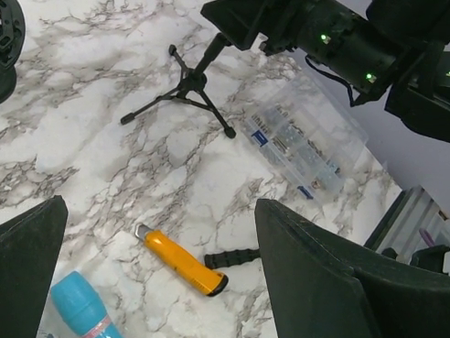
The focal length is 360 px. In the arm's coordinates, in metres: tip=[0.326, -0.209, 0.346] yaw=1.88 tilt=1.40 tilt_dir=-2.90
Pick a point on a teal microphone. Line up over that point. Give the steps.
Teal microphone: at (89, 320)
Going straight down, the gripper lands at: (70, 303)
Error right in the picture ≈ 0.021 m
Error up in the picture ≈ -0.015 m
Picture right, in the arm's axes = (cos(yaw), sin(yaw)) = (cos(1.88), sin(1.88)) = (-0.304, 0.953)
Picture up, in the arm's axes = (-sin(yaw), cos(yaw)) = (-0.953, -0.304)
Move = error right · picture right + error up · picture up = 0.021 · (-0.304, 0.953) + (-0.015) · (-0.953, -0.304) = (0.008, 0.025) m
New position = tip + move = (0.326, -0.209) + (0.008, 0.025) = (0.334, -0.184) m
Distance to move = √(0.008² + 0.025²) = 0.026 m
Lined up to begin with (within 0.02 m)? 0.026 ≥ 0.02, so no
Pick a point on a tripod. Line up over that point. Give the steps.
Tripod: at (189, 86)
Going straight down, the gripper lands at: (70, 303)
Error right in the picture ≈ 0.130 m
Error up in the picture ≈ 0.319 m
Picture right, in the arm's axes = (cos(yaw), sin(yaw)) = (cos(1.88), sin(1.88)) = (-0.304, 0.953)
Picture up, in the arm's axes = (-sin(yaw), cos(yaw)) = (-0.953, -0.304)
Move = error right · picture right + error up · picture up = 0.130 · (-0.304, 0.953) + 0.319 · (-0.953, -0.304) = (-0.344, 0.027) m
New position = tip + move = (0.326, -0.209) + (-0.344, 0.027) = (-0.018, -0.182) m
Distance to move = √((-0.344)² + 0.027²) = 0.345 m
Lined up to begin with (within 0.02 m)? 0.345 ≥ 0.02, so no
